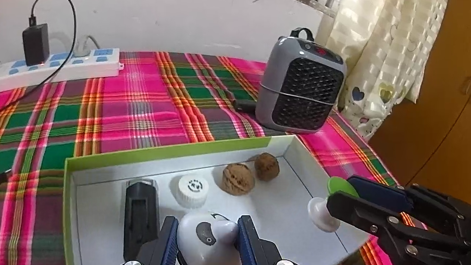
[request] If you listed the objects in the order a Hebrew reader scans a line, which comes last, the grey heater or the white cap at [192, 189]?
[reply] the white cap
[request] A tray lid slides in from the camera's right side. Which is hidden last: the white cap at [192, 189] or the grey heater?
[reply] the white cap
